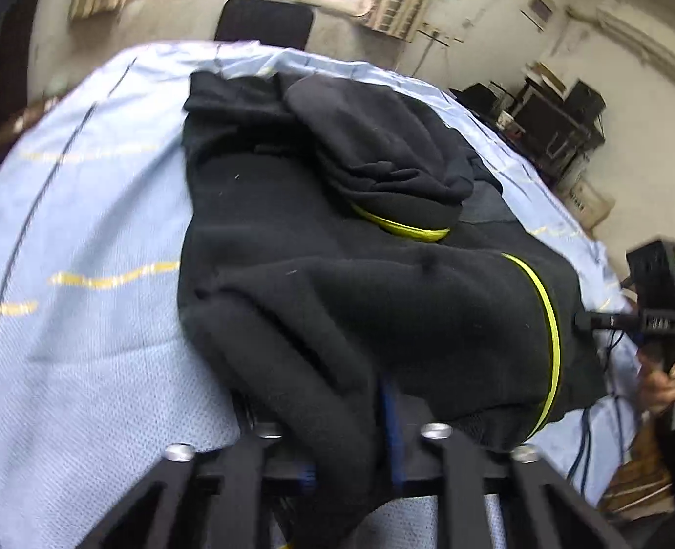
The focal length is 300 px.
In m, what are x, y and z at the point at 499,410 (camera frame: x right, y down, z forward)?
(0.082, 0.068, 0.125)

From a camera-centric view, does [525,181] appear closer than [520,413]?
No

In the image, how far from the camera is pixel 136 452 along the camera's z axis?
0.276 ft

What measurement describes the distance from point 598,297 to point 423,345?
41.3 cm

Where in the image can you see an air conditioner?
(655, 38)

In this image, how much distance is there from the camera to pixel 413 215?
203 millimetres

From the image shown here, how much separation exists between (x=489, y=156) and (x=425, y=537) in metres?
0.607

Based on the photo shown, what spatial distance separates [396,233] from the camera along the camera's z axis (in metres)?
0.205

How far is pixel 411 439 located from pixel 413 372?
4.6 cm

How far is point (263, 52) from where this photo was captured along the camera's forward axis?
50.6 cm

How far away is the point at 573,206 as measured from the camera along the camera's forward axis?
3.896 feet

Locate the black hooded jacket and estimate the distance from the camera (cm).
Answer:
(333, 268), 10.9 cm

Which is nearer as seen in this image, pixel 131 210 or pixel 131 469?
pixel 131 469

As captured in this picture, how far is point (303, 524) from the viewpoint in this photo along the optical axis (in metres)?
0.085

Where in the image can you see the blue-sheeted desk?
(84, 356)

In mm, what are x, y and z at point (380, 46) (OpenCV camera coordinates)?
(195, -1165, 1198)

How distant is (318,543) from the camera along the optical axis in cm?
8.3

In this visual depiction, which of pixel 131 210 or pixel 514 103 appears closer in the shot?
pixel 131 210

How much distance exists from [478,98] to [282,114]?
5.293ft

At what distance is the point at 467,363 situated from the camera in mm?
123
